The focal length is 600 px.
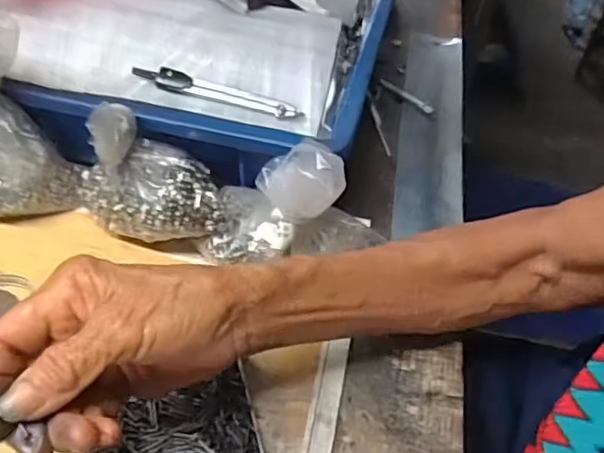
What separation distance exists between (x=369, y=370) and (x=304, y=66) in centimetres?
20.5

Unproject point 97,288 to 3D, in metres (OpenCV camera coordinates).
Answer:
(-0.089, 0.027, 0.259)

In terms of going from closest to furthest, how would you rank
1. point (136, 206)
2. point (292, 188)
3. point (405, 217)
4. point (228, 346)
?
point (228, 346) → point (292, 188) → point (136, 206) → point (405, 217)

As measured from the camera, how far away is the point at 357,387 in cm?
35.4

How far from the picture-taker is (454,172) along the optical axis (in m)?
0.470

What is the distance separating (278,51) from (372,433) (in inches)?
10.01

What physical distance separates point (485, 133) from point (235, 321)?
4.521 ft

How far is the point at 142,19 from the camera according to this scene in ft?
1.374

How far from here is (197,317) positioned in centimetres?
25.4

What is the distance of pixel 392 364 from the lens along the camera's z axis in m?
0.366

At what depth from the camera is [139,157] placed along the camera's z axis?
15.30 inches

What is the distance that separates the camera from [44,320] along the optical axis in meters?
0.255

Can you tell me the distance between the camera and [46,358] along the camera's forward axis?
0.245m

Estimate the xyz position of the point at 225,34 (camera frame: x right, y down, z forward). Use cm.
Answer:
(-5.3, -13.3, 41.4)

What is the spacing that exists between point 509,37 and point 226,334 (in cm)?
167.3

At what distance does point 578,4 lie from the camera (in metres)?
1.790

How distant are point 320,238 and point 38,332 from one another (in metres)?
0.171

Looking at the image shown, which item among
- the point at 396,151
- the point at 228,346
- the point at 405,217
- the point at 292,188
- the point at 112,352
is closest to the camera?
the point at 112,352

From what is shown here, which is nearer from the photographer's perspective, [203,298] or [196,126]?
[203,298]

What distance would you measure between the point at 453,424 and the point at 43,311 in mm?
230

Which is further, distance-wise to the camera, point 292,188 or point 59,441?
point 292,188

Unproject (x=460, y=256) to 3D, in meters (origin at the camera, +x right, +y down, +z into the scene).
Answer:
(0.088, 0.016, 0.330)

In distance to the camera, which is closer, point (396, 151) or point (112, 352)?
point (112, 352)
